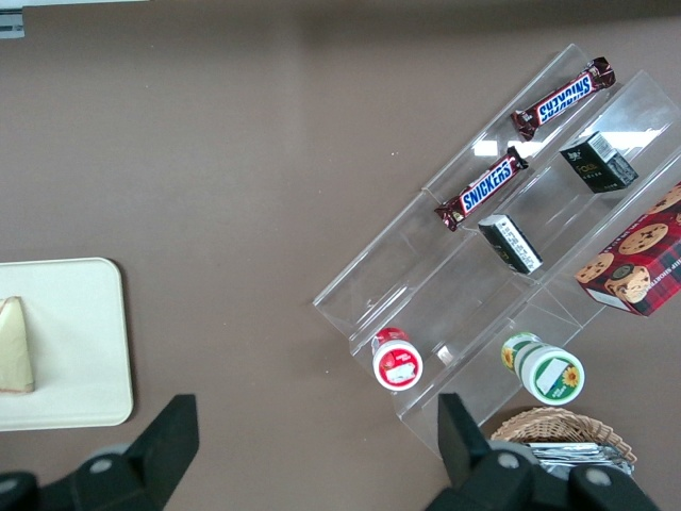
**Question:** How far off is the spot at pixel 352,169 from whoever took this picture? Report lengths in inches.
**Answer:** 24.2

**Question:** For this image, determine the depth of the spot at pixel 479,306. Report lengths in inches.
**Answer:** 24.5

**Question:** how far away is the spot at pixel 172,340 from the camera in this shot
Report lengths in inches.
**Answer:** 24.7

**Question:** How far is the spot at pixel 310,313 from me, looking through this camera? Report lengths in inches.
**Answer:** 24.7

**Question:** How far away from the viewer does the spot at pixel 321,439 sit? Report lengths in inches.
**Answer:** 25.3

